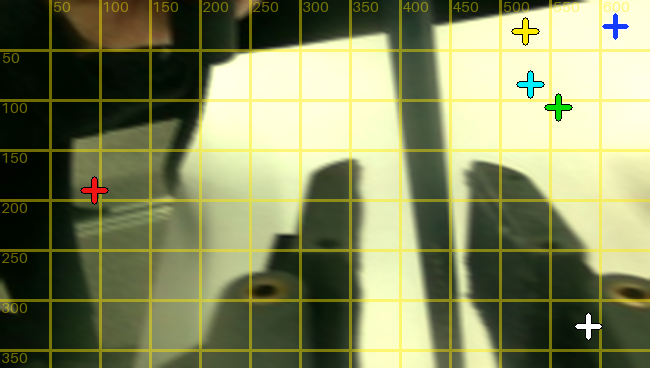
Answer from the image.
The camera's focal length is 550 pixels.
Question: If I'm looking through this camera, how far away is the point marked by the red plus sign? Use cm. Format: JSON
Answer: {"answer_cm": 171.8}

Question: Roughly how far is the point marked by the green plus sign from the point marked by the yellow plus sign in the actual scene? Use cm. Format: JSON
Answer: {"answer_cm": 13.4}

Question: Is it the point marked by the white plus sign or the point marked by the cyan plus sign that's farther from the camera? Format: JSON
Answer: {"answer": "point marked by the cyan plus sign"}

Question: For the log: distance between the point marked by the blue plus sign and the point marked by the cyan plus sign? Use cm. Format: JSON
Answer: {"answer_cm": 13.2}

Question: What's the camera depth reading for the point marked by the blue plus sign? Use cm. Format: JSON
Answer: {"answer_cm": 46.5}

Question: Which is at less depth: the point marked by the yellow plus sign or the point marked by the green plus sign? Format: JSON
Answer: {"answer": "point marked by the green plus sign"}

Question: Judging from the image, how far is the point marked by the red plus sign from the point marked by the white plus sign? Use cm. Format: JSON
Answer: {"answer_cm": 180.7}

